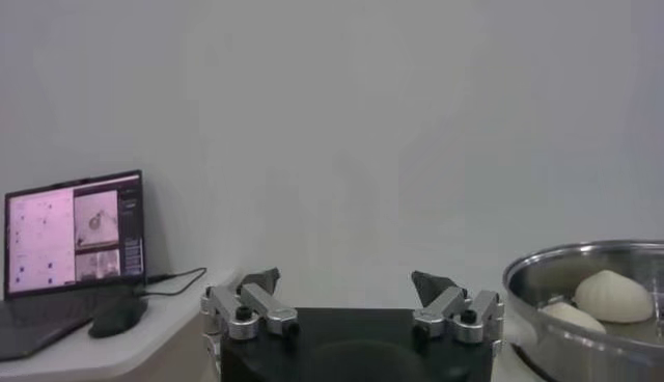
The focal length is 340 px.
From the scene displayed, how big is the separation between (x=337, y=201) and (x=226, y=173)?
248mm

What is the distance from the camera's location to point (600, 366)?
0.295 metres

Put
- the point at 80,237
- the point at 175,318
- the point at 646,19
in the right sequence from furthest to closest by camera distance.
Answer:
1. the point at 80,237
2. the point at 646,19
3. the point at 175,318

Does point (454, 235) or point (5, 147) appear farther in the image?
point (5, 147)

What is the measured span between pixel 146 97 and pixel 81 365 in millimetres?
543

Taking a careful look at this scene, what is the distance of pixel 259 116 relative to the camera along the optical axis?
71.7 cm

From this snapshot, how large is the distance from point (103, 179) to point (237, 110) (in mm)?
334

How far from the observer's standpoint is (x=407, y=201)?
69.0cm

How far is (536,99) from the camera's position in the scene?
64.1cm

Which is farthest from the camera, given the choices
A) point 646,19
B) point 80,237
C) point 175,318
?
point 80,237

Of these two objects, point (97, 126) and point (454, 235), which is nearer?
point (454, 235)

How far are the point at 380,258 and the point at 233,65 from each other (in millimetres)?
506

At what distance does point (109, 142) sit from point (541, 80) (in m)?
0.913

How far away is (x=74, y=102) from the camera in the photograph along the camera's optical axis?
769mm

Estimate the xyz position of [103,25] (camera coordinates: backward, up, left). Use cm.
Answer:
(-74.4, 36.7, 50.8)

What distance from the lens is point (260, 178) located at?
0.727 m

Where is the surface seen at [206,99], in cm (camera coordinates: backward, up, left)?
(-72.9, 19.9, 27.1)

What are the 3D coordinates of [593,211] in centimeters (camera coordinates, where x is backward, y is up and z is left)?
(-64.1, -3.6, -49.4)

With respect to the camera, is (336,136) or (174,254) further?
(174,254)

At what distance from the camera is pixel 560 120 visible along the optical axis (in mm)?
638

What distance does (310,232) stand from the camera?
2.367 feet

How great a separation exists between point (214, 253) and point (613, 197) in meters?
0.809

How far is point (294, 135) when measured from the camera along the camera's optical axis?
71.0 centimetres
